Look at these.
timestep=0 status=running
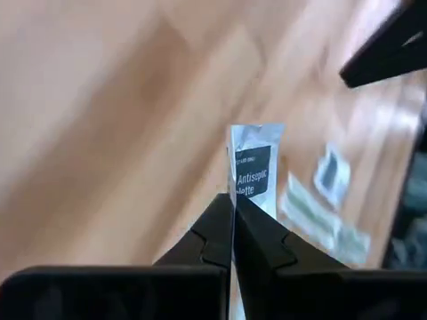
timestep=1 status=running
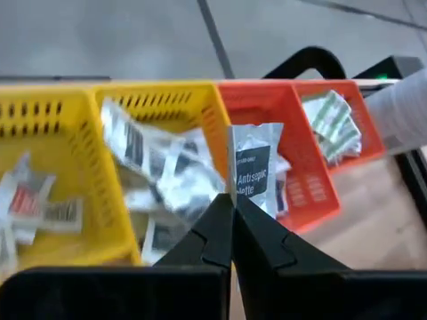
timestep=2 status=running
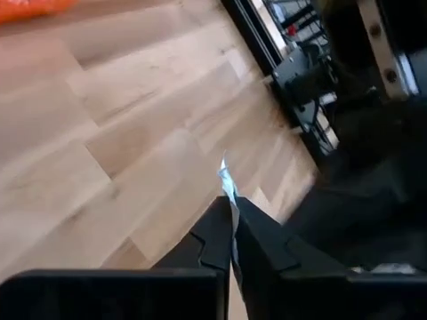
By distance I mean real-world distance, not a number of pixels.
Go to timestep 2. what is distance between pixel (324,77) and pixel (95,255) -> ~456 millimetres
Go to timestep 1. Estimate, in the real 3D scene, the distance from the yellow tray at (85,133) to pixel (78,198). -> ~49 millimetres
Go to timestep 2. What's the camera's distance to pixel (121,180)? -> ~248 millimetres
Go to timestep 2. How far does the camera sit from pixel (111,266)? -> ~218 millimetres
